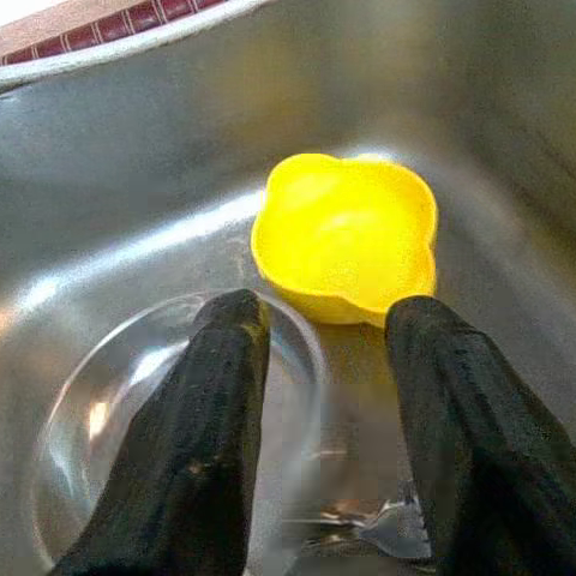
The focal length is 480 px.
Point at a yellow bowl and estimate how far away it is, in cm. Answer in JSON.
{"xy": [348, 234], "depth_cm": 30.2}
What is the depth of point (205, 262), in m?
0.326
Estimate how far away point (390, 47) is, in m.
0.290
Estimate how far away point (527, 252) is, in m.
0.273
